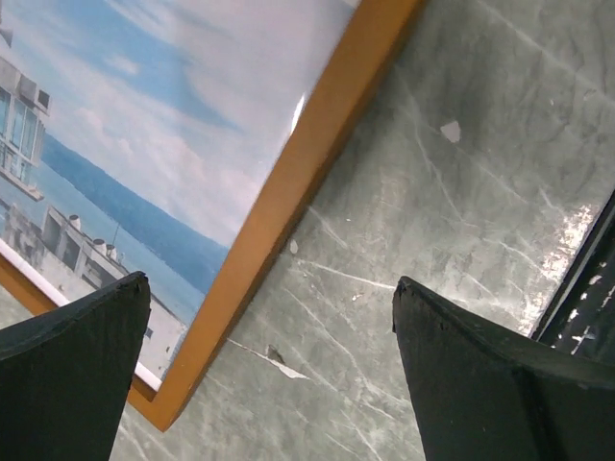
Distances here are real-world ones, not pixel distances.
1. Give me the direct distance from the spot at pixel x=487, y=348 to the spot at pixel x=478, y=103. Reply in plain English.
Around 14.2 centimetres, point to point.
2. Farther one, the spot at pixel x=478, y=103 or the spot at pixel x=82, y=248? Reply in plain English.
That's the spot at pixel x=82, y=248.
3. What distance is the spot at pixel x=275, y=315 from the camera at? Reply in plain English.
It's roughly 26.5 centimetres from the lens.
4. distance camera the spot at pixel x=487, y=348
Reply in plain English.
Maybe 8.4 centimetres.
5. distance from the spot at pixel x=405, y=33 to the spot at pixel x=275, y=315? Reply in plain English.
Looks like 17.5 centimetres.
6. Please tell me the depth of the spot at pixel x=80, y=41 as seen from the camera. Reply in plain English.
Roughly 25.1 centimetres from the viewpoint.
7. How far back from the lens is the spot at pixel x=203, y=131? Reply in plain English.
I'd say 23.4 centimetres.
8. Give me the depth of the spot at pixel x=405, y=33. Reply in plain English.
Approximately 18.9 centimetres.
